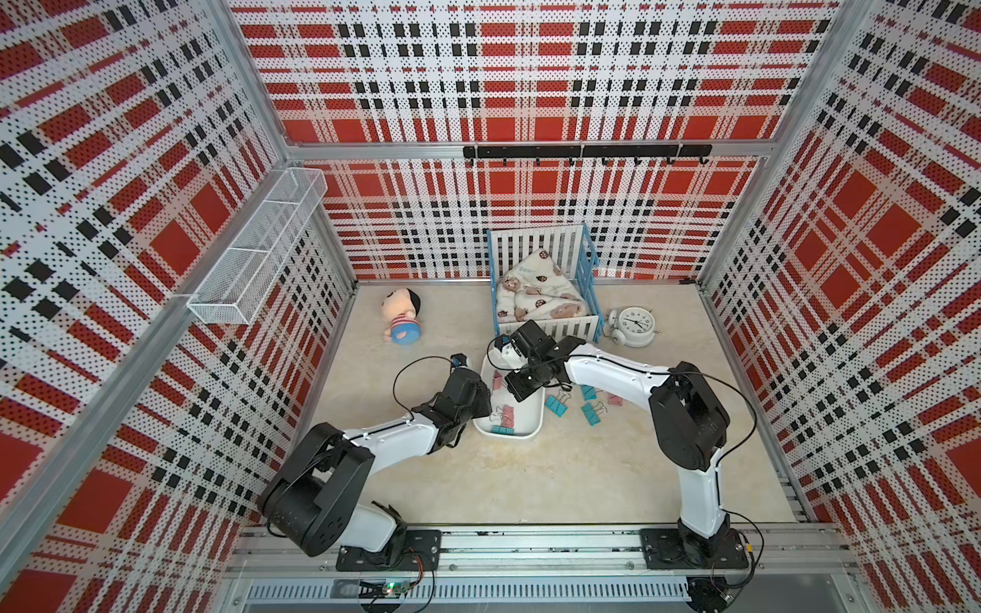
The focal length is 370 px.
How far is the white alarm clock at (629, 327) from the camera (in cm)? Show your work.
True size: about 13.8 cm
Endpoints: (604, 327), (654, 327)
Size in the image = 654 - 604 = 50 px
Depth = focal length * true size / size in the image = 370 * 13.8 / 50 = 102.1 cm
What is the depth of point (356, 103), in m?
0.85
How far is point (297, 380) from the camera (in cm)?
98.2
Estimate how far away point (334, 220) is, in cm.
110.8
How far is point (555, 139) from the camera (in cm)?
92.2
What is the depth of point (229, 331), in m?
0.75
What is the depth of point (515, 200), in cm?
106.2
